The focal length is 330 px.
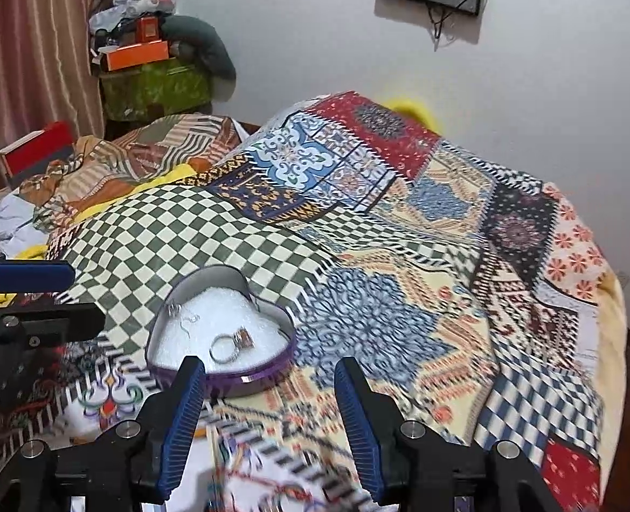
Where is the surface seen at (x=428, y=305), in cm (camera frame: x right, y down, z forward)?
(10.5, 4.3, 29.1)

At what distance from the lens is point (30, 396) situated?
0.507 feet

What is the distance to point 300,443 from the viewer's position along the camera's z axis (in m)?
0.165

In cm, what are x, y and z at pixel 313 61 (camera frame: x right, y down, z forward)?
(2.5, -86.6, 130.3)

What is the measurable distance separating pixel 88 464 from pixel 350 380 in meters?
0.081

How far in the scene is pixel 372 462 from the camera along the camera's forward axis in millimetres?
70

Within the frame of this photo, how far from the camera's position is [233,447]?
0.156 m

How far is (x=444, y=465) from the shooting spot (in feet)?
0.204

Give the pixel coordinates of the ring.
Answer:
(229, 347)

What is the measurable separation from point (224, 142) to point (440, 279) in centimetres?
83.1

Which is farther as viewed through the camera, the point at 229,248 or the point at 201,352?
the point at 229,248

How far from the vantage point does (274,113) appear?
1561mm

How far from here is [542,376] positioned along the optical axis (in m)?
0.247

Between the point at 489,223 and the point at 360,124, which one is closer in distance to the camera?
the point at 489,223

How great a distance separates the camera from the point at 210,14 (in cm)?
132.6

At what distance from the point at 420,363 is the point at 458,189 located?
18.55 inches

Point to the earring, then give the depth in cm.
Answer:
(174, 310), 22.7 cm

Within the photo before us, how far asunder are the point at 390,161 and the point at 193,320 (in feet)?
1.554

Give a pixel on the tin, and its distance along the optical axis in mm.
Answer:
(270, 365), 197 mm

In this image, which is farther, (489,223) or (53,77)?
(53,77)
